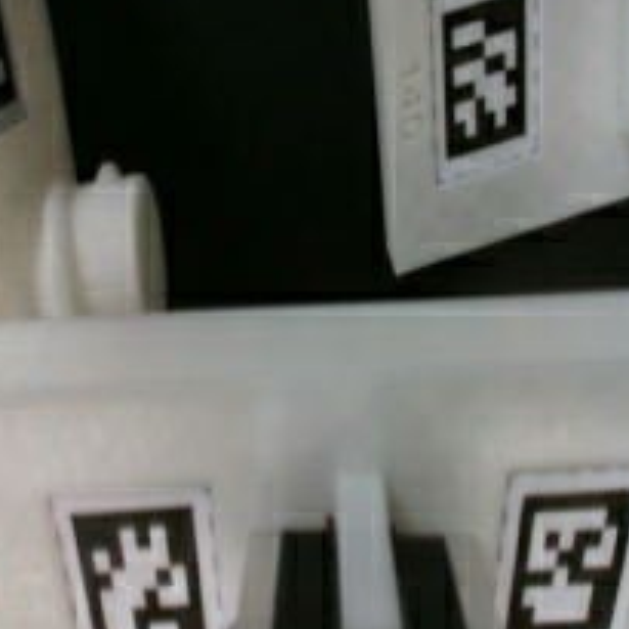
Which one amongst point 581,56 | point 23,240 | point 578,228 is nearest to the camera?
point 23,240

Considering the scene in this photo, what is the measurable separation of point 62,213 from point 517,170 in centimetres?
10.3

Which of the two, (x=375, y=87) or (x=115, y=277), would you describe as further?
(x=375, y=87)

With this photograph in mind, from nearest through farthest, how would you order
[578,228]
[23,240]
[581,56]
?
[23,240]
[581,56]
[578,228]

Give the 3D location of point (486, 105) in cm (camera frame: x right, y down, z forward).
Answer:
(4.2, -2.9, 11.8)

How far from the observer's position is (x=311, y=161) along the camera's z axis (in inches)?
5.13

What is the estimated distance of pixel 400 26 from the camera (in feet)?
0.372

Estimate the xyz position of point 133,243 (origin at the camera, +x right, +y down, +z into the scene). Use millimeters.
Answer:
(-35, -8, 95)

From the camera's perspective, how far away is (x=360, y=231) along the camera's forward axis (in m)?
0.135

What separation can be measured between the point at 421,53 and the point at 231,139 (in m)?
0.050

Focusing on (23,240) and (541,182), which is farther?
(541,182)

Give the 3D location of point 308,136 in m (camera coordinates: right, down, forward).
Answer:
(-0.002, -0.027, 0.129)

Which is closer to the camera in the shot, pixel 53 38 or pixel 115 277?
pixel 115 277

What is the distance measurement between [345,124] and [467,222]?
3.5 centimetres

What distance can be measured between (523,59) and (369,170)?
0.041 m

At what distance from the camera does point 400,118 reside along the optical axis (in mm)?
118

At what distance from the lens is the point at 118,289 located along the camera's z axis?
0.094m

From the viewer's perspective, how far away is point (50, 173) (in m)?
0.115

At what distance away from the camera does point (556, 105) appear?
0.119 meters

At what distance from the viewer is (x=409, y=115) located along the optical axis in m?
0.118

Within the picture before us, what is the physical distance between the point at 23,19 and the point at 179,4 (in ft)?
0.110

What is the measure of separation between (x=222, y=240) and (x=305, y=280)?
2.4 centimetres

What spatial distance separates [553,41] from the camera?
0.379ft
